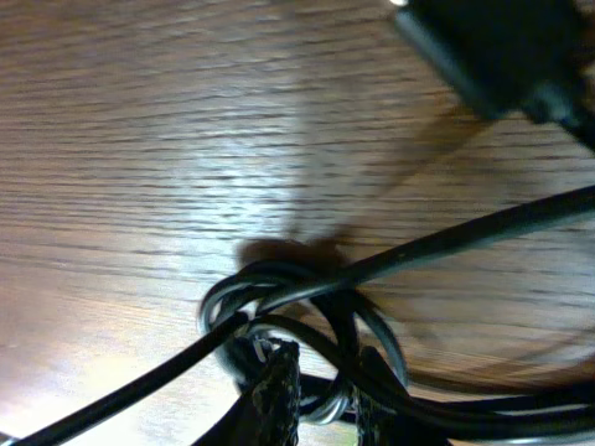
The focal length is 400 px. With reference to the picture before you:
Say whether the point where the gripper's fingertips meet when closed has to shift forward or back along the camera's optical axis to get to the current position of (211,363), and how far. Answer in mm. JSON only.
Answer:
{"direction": "forward", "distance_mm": 64}

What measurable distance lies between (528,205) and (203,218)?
6.9 cm

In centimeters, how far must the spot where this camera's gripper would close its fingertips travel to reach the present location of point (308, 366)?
2.8

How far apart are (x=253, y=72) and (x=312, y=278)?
0.04 metres

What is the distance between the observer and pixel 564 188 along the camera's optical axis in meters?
0.06

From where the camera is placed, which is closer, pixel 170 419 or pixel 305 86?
pixel 305 86

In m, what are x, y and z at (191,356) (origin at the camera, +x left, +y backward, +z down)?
(0.025, -0.099, 0.032)

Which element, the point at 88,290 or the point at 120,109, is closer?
the point at 120,109

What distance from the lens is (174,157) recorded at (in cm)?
8.7

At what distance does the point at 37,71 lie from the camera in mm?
84

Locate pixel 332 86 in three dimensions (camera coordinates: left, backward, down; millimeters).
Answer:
(-6, -62, -21)

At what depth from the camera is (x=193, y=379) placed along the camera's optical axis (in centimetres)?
18.1

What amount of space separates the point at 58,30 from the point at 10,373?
321 millimetres

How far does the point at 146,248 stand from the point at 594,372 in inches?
4.59

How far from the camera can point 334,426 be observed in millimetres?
156

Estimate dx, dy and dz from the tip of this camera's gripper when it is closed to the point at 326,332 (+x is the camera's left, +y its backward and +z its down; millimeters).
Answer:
(0, -11, -5)

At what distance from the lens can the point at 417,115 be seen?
6.0 centimetres

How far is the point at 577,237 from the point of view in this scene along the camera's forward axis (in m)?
0.06

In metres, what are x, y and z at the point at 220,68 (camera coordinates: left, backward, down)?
(0.013, -0.068, -0.025)

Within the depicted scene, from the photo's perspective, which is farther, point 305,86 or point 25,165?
point 25,165

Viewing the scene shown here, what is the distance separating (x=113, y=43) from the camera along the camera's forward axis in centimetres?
7.3

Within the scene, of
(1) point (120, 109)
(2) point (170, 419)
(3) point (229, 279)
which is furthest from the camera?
(2) point (170, 419)

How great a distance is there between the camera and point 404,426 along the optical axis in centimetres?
6.1

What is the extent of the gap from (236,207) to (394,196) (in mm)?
36

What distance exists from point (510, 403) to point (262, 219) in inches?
3.17

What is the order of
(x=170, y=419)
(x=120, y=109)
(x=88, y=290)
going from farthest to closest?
1. (x=170, y=419)
2. (x=88, y=290)
3. (x=120, y=109)

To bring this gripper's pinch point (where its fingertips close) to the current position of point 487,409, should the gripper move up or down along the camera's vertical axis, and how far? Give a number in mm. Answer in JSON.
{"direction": "down", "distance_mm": 17}
